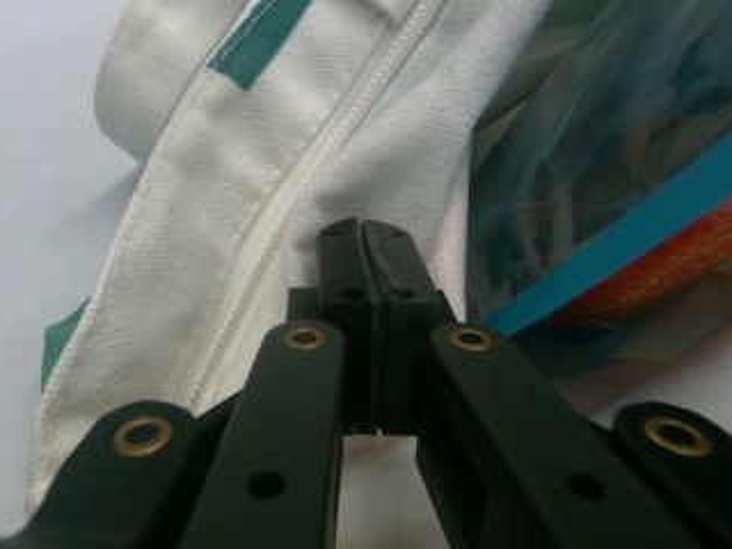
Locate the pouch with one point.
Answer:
(348, 145)

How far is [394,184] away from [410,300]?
41 mm

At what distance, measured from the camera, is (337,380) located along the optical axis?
0.068 meters

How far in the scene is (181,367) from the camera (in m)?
0.115

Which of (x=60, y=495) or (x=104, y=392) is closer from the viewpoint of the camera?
(x=60, y=495)

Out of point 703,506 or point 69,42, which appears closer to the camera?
point 703,506

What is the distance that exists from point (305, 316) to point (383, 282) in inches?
0.61

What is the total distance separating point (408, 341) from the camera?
8.5cm

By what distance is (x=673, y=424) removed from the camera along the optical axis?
0.209 ft

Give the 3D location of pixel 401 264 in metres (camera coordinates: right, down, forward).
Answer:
(0.007, -0.002, 0.097)

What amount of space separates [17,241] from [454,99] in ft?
0.450

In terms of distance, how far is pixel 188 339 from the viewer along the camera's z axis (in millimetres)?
114

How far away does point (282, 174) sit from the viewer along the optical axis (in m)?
0.112

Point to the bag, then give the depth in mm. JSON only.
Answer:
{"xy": [277, 193], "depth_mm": 112}

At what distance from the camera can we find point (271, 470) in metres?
0.053

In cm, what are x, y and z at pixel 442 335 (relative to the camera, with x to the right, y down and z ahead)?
(1.2, 0.9, 7.8)

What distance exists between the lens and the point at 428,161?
0.372ft

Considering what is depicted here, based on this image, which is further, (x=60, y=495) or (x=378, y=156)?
(x=378, y=156)

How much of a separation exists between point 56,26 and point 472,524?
0.227 m
